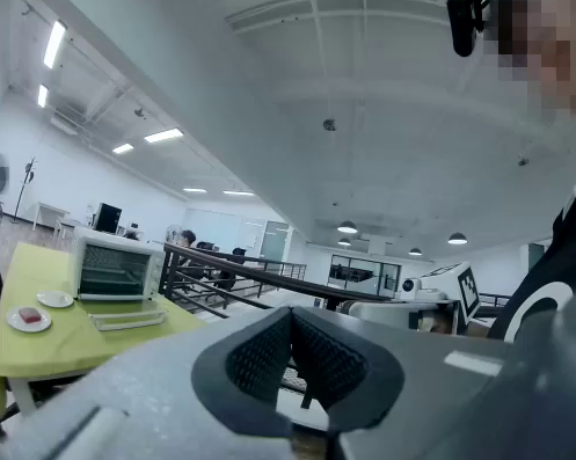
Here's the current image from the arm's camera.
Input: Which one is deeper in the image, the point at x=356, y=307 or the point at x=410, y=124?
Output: point at x=410, y=124
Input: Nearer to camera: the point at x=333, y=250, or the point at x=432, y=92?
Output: point at x=432, y=92
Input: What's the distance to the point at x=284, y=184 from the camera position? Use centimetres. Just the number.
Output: 372
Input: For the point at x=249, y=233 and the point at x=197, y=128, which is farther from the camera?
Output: point at x=249, y=233
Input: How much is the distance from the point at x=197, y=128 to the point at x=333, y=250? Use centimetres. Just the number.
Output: 644
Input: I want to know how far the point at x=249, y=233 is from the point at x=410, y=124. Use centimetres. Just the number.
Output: 540
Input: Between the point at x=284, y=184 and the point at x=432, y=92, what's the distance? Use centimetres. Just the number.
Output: 314
